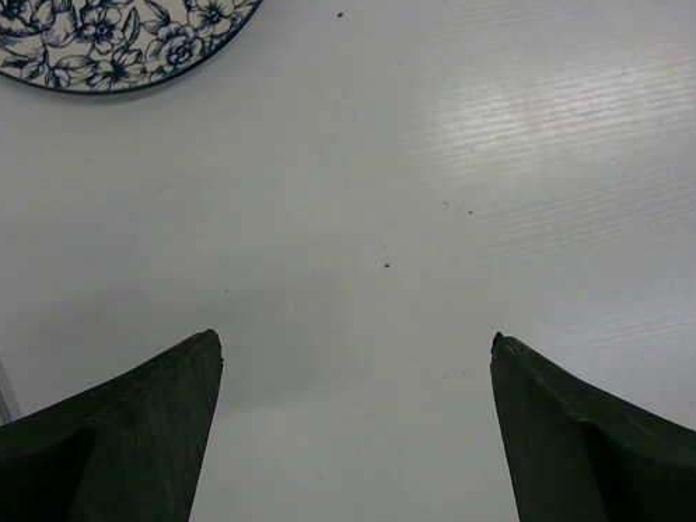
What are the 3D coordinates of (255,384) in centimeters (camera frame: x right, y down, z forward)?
(-5.7, 7.7, 34.4)

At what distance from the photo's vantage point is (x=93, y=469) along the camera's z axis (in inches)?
3.32

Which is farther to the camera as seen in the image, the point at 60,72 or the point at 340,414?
the point at 340,414

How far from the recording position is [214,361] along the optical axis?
0.148m

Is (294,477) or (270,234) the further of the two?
(294,477)

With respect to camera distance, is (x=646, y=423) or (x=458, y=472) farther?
(x=458, y=472)

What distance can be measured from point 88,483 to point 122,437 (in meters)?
0.012

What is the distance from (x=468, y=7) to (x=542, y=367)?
25.4 cm

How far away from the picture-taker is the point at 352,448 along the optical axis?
1.153ft

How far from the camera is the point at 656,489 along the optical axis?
5.9 centimetres

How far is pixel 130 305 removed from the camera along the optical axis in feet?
1.103

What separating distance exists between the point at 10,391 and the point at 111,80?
201mm

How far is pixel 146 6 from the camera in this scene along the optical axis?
30.2 cm

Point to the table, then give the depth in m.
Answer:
(558,153), 0.318 m

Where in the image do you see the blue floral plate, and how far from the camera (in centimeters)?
(97, 14), 30.3 centimeters

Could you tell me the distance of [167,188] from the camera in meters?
0.324

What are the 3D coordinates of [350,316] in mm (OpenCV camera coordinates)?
(2, 34, 336)

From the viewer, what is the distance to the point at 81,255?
0.331 metres

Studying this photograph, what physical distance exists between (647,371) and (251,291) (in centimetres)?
25.7
